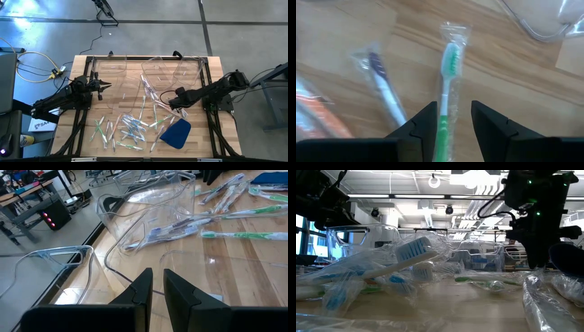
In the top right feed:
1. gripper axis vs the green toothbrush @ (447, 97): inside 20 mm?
yep
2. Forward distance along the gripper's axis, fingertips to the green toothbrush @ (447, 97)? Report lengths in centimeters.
2.6 cm
